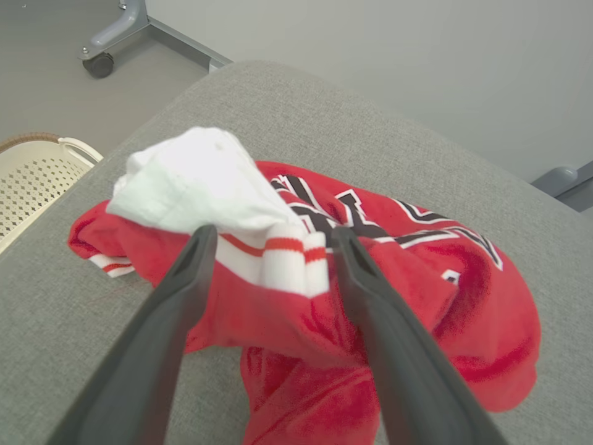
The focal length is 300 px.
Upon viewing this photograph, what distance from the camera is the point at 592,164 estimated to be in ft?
1.615

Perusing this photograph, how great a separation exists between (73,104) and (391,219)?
855 mm

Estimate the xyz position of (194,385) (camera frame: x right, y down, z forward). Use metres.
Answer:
(-0.056, 0.090, 0.163)

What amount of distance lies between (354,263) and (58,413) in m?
0.177

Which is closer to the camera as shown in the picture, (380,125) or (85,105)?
(380,125)

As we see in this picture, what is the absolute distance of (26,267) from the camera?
0.180m

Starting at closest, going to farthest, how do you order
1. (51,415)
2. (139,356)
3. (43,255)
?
1. (139,356)
2. (51,415)
3. (43,255)

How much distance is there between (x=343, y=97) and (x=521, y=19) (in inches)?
11.75

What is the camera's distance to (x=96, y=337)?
0.552ft

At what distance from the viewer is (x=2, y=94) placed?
0.685 meters

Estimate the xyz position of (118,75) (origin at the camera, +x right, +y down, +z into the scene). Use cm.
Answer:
(-47.5, -39.2, 75.8)

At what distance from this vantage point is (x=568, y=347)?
0.690 feet

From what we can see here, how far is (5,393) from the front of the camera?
14.9cm

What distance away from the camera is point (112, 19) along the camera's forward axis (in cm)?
86.0

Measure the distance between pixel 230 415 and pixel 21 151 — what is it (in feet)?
1.001

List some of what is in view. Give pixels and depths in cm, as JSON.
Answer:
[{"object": "wheel", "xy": [99, 63], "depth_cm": 73.4}]

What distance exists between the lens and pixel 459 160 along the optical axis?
11.89 inches
